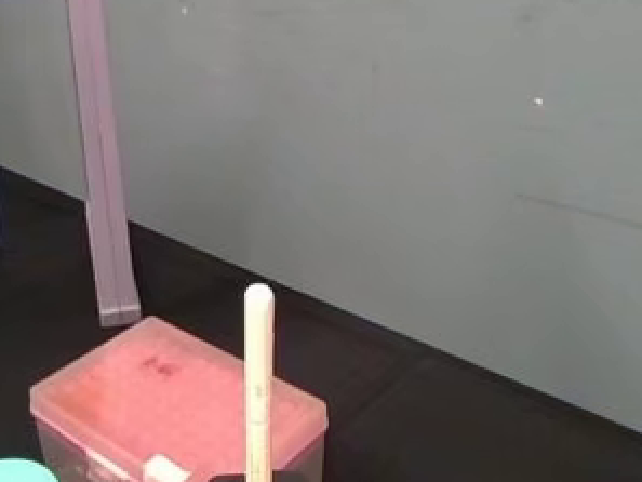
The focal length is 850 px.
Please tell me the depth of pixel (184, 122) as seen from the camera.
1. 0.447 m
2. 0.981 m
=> 2
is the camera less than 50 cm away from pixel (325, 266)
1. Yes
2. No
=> 2
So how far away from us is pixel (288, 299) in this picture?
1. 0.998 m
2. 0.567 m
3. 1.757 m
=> 2
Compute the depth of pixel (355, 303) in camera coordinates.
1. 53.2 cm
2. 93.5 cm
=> 2
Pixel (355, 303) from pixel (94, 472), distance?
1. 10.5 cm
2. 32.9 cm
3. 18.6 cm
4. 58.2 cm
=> 4
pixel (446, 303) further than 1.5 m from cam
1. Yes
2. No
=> 2
